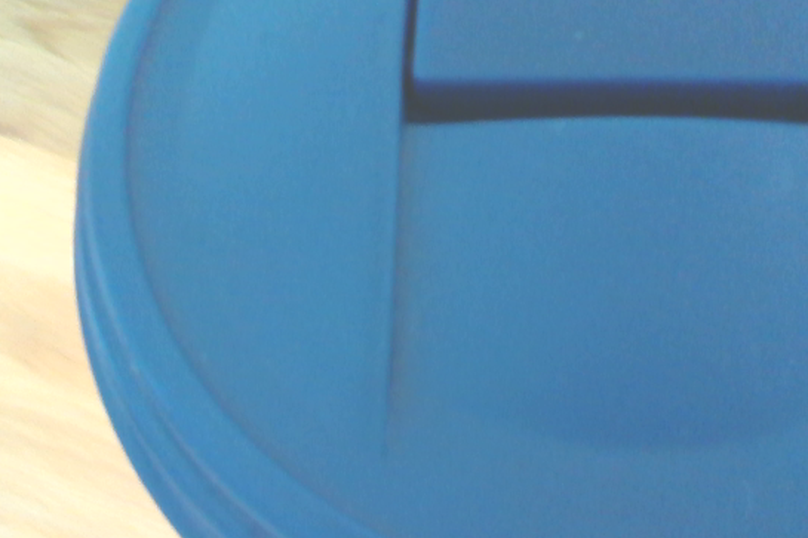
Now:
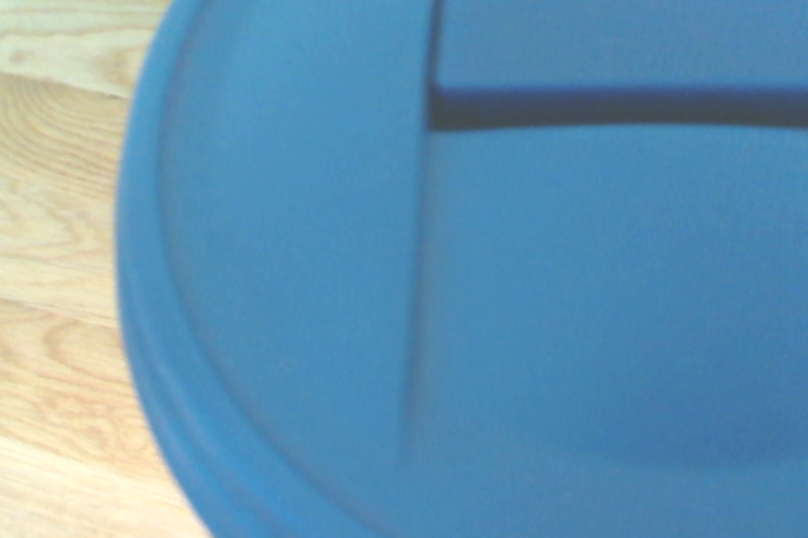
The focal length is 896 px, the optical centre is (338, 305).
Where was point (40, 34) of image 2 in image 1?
out of view
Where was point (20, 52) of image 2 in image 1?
out of view
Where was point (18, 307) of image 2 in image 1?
out of view
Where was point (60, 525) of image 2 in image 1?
out of view
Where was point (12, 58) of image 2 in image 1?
out of view
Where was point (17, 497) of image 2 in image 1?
out of view
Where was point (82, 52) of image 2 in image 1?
out of view
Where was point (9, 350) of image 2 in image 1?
out of view
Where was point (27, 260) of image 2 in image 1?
out of view
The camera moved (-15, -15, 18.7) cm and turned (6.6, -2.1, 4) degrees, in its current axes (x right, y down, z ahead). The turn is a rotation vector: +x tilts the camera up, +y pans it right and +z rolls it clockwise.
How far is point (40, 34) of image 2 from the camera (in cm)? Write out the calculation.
Same point in image 1: out of view, so can't triangulate
Estimated depth ~ 42.2 cm
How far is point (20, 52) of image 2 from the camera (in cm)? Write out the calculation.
Same point in image 1: out of view, so can't triangulate
Estimated depth ~ 41.8 cm
